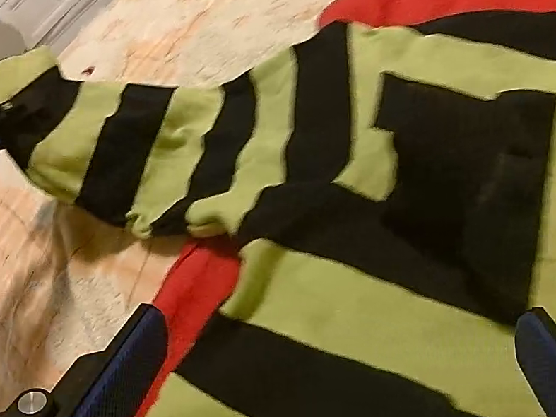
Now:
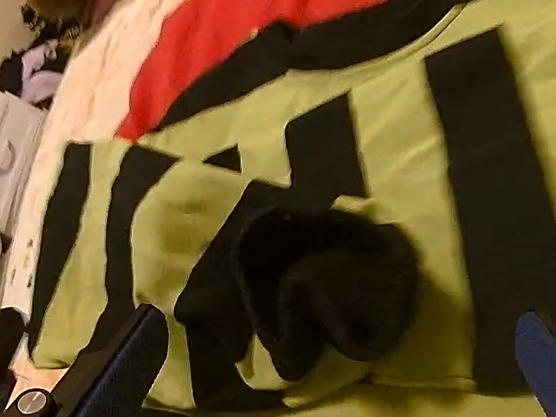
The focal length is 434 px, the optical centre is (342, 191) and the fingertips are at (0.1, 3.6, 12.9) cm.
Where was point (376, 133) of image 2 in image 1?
out of view
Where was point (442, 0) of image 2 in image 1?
out of view
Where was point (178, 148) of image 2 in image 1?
[448, 63]
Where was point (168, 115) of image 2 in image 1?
[438, 24]
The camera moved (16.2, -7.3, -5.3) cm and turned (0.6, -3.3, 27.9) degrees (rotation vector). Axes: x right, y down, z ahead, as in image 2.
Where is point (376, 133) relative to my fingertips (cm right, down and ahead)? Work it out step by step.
Match in image 1: out of view, so can't triangulate
Depth by eye ≈ 21.0 cm
Right of the camera = (x − centre x) × depth / focal length = (376 − 342) × 21.0 / 434 = 1.6 cm
Down from the camera = (y − centre y) × depth / focal length = (133 − 191) × 21.0 / 434 = -2.8 cm
From the fingertips = (right, down, depth) − fingertips = (1.6, -2.8, 21.0) − (0.1, 3.6, 12.9) = (1.5, -6.4, 8.1) cm
If I closed now, would that point be between the fingertips? no
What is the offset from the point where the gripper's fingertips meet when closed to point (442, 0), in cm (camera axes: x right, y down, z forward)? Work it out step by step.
Match in image 1: out of view, so can't triangulate
Depth by eye ≈ 21.3 cm
Right of the camera ≈ 5.4 cm
Down from the camera ≈ -10.3 cm
From the fingertips = (right, down, depth) − fingertips = (5.4, -10.3, 21.3) − (0.1, 3.6, 12.9) = (5.3, -13.9, 8.4) cm
If I closed now, would that point be between the fingertips? no
